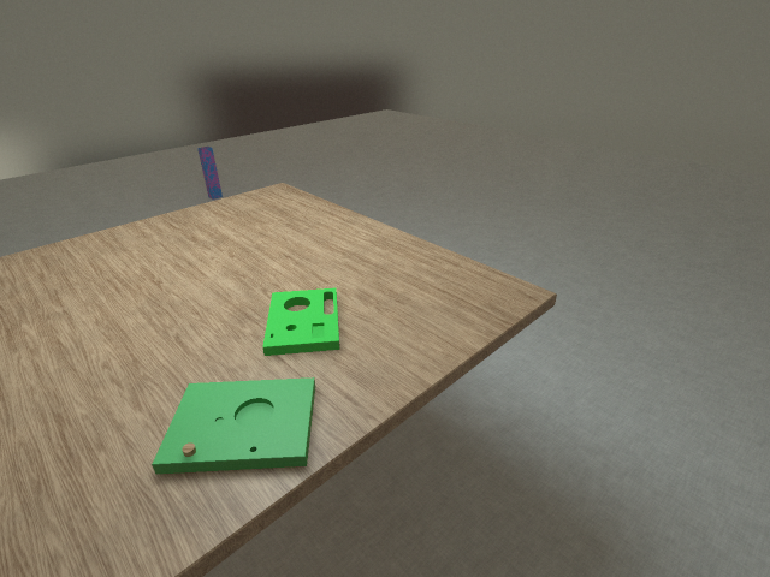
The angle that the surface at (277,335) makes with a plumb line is 89 degrees.
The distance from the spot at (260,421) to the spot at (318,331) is 0.202 metres.
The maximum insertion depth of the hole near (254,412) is 0.009 metres.
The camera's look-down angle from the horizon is 31 degrees.
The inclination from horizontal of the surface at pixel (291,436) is 0 degrees.
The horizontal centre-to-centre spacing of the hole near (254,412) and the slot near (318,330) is 0.192 metres.
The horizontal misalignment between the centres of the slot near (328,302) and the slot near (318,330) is 0.086 metres.
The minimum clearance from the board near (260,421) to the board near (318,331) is 0.076 metres.
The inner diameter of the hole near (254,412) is 0.052 metres.
